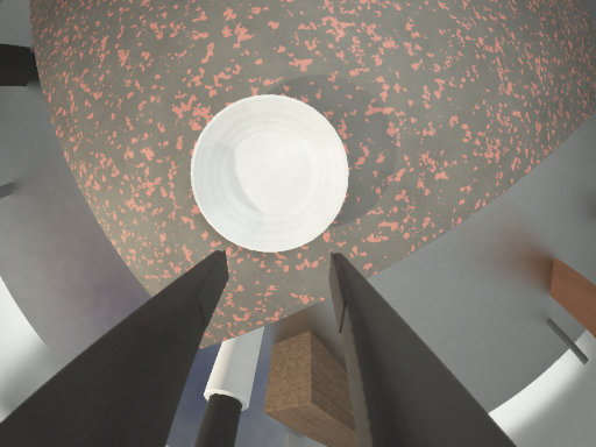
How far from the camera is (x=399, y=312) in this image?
1222mm

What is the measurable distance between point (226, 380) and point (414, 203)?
1.409 feet

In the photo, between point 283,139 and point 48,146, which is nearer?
point 283,139

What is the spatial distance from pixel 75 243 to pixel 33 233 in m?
0.754

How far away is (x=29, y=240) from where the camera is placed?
3.877 ft

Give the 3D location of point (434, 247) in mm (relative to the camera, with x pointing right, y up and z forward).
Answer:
(700, -122, 1084)

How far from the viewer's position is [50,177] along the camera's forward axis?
0.996 meters

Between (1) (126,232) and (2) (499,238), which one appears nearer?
(1) (126,232)

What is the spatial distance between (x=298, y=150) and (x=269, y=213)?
0.232 ft

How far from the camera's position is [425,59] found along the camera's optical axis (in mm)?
189

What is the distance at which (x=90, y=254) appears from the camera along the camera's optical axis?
46.10 inches

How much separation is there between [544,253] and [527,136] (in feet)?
5.844

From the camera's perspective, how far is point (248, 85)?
207mm

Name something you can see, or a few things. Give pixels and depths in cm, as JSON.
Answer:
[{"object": "plate", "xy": [269, 172], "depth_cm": 23.3}]

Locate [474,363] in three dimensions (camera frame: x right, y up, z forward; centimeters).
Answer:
(156.1, -124.2, 145.1)

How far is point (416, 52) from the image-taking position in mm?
187

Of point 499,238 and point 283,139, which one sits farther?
point 499,238

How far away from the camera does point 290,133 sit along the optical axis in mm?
218
